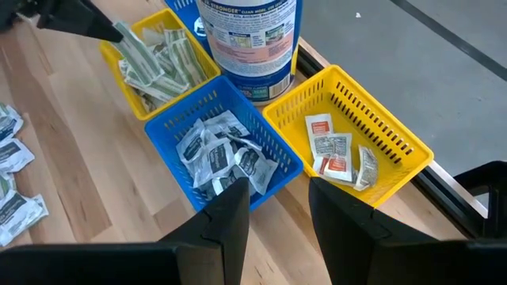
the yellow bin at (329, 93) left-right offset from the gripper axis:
Right by 8.4 cm
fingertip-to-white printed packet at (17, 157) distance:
40.8 cm
